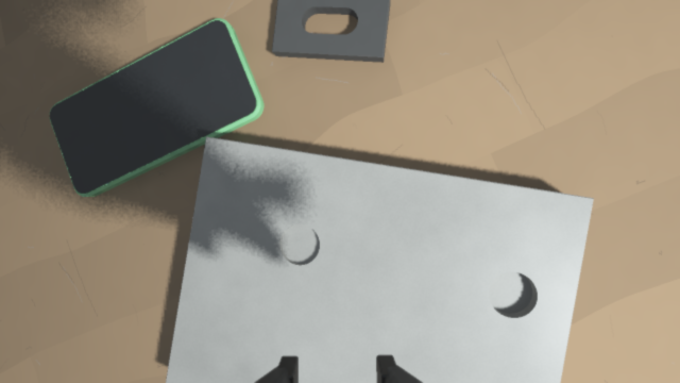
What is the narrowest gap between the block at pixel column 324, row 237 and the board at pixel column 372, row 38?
58 mm.
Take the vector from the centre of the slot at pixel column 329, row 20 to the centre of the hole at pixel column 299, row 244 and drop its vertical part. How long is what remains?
130 mm.
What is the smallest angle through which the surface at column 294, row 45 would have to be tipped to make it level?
0 deg.
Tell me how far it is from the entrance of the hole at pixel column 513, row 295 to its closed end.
7 mm.
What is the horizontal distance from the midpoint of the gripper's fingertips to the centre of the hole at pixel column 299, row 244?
46 mm.
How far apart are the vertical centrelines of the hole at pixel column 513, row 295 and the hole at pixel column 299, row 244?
111 mm.
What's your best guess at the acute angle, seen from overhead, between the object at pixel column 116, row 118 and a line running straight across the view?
23 deg.
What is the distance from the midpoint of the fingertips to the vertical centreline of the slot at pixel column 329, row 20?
163 mm.
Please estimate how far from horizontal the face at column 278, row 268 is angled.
0 deg.
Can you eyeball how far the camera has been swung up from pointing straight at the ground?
9 deg.
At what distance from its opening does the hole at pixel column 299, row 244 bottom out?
3 mm.
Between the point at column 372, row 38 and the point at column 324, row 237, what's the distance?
117 mm.
